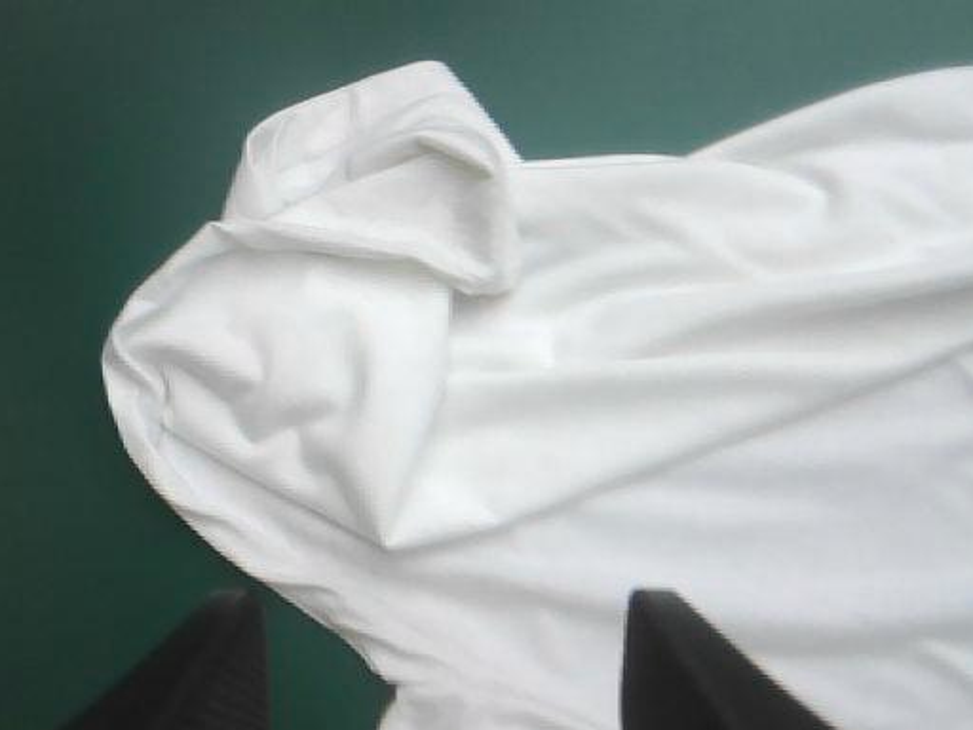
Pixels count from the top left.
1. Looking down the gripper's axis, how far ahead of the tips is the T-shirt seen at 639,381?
Approximately 25.2 centimeters.
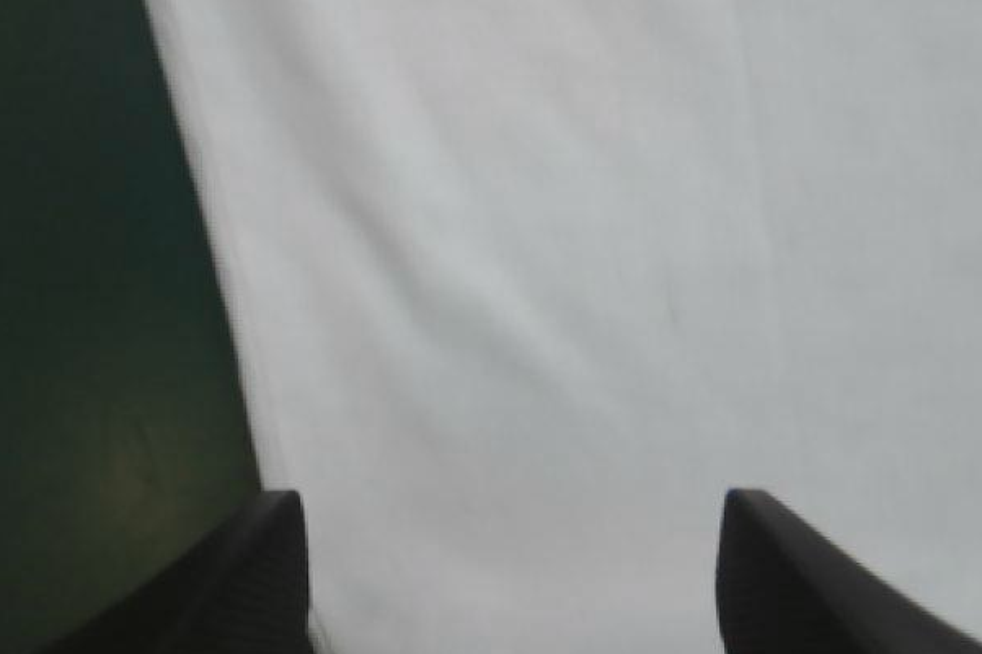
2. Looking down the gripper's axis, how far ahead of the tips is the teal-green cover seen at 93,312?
Approximately 8.4 centimeters.
